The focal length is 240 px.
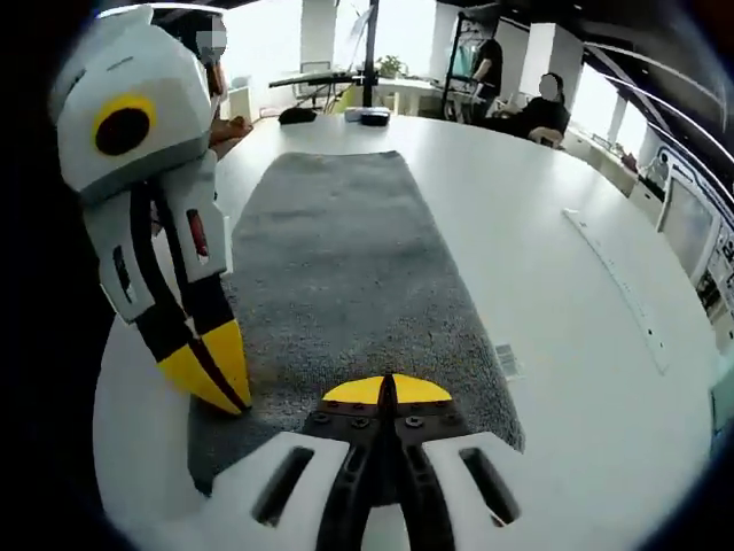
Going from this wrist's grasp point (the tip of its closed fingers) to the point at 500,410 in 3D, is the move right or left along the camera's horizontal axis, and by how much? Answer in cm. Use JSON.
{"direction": "right", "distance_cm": 5.5}

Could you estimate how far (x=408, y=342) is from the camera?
0.453 ft

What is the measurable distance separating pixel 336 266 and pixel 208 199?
0.11 meters

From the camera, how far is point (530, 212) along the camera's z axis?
0.897 feet

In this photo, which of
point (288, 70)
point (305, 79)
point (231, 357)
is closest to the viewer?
point (231, 357)

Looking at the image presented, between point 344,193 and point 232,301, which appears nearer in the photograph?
point 232,301

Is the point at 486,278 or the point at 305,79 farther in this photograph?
the point at 305,79

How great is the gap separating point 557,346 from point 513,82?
4793 mm

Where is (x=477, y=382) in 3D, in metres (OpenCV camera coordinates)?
(0.055, 0.066, 0.120)

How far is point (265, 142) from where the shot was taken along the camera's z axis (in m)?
0.39

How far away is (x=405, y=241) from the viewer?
0.668 feet

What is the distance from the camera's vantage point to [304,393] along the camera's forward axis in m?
0.11

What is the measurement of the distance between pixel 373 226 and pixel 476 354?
0.451ft

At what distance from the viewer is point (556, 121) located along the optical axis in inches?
52.98

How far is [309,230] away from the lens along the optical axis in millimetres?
207

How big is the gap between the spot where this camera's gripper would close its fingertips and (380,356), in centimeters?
1.3

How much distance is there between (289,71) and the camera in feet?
9.47

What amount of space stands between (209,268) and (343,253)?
0.359 feet

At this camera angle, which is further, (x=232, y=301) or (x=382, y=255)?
(x=382, y=255)

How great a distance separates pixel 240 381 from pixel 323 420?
58 millimetres

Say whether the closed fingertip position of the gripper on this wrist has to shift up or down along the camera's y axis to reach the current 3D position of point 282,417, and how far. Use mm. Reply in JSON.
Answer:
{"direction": "down", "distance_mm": 24}

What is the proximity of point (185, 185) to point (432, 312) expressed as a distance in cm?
16.2

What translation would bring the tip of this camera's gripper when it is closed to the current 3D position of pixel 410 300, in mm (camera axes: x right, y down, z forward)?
(8, -33, 34)

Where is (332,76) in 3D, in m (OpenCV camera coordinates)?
(-0.144, -0.561, 0.539)

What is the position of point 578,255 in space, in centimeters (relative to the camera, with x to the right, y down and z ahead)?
(24.2, -1.4, 22.4)

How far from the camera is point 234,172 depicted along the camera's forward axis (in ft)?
0.97

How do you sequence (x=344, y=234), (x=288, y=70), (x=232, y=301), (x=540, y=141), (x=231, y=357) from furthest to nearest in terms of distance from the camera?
(x=288, y=70) > (x=540, y=141) > (x=344, y=234) > (x=232, y=301) > (x=231, y=357)
